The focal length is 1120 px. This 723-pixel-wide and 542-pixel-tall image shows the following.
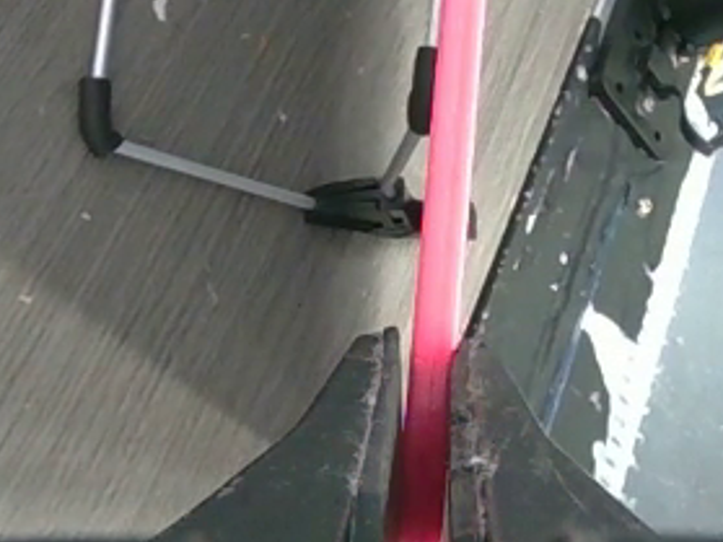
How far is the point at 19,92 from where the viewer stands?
1.185 ft

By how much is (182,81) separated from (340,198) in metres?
0.078

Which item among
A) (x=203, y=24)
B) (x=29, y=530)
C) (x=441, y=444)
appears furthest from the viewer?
(x=203, y=24)

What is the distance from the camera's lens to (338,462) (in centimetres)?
9.9

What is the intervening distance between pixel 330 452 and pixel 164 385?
29.3 cm

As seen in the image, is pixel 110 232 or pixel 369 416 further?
pixel 110 232

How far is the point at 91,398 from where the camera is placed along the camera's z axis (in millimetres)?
368

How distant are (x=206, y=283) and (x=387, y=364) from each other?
0.276 meters

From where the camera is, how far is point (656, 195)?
2.001 feet

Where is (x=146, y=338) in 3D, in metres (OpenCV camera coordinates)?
(-0.072, 0.022, 0.384)

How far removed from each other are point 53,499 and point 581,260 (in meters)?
0.297

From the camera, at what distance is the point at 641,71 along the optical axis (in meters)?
0.599

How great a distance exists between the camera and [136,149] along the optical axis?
38.5 centimetres

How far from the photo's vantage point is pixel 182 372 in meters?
0.392

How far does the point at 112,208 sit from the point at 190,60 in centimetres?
6.5

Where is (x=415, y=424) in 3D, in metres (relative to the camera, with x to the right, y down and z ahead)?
(0.005, 0.015, 0.110)

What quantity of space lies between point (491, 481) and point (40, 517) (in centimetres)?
28.6

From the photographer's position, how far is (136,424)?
37.7 centimetres

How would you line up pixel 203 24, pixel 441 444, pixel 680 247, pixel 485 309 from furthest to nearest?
pixel 680 247
pixel 485 309
pixel 203 24
pixel 441 444

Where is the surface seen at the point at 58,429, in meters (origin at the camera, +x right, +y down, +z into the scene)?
(-0.094, 0.049, 0.359)

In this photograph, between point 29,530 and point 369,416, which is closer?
point 369,416

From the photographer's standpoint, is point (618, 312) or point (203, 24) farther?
point (618, 312)

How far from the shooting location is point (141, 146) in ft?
1.271
